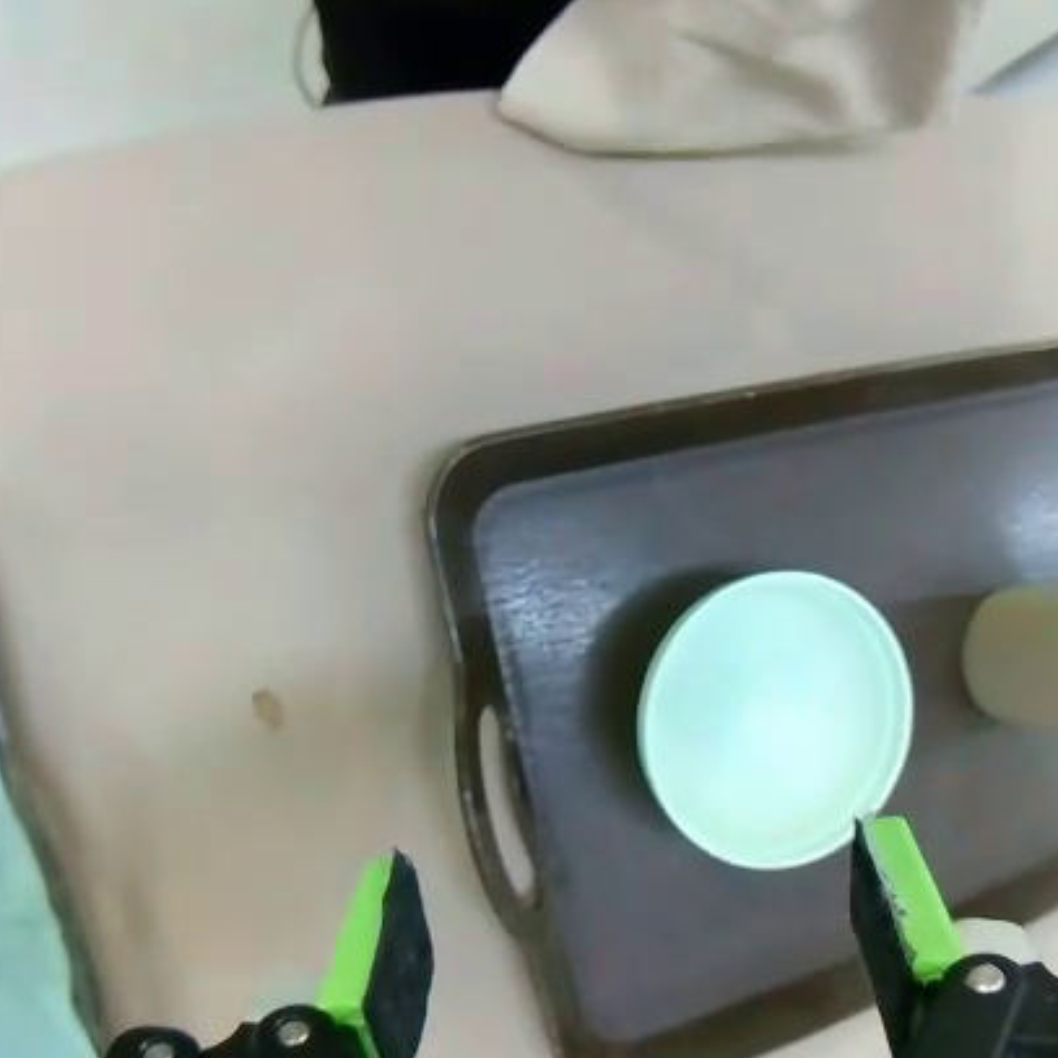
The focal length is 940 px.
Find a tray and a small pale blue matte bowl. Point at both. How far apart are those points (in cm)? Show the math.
Tray: pixel (939, 484), depth ≈ 44.0 cm
Small pale blue matte bowl: pixel (778, 692), depth ≈ 38.6 cm
Difference in the image plane ≈ 13.1 cm
Depth difference = 44.0 - 38.6 = 5.4 cm
Total distance = √(difference in the image plane² + depth difference²) = √(13.1² + 5.4²) = 14.2 cm
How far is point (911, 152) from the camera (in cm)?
48.3
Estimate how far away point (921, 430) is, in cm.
44.0
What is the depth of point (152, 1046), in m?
0.09
